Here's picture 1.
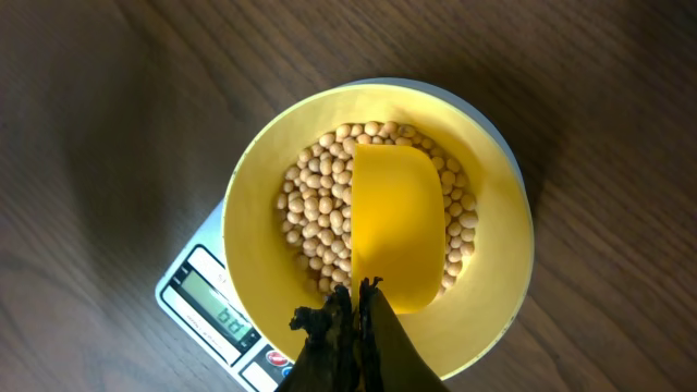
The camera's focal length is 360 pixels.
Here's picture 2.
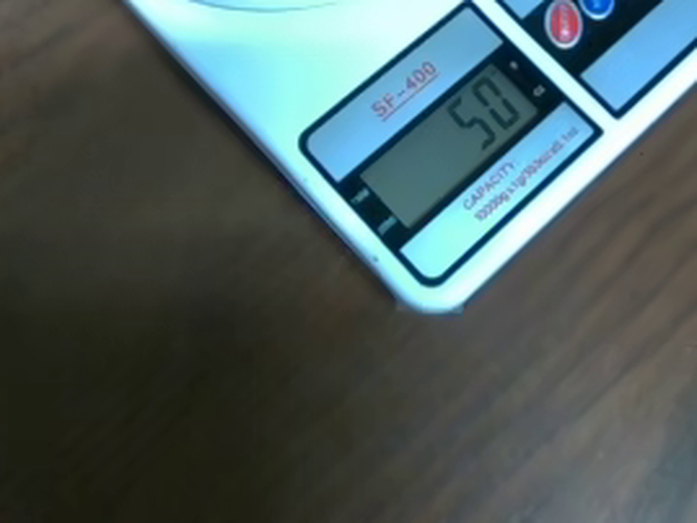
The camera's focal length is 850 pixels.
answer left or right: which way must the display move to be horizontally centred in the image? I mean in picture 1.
right
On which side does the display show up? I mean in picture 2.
right
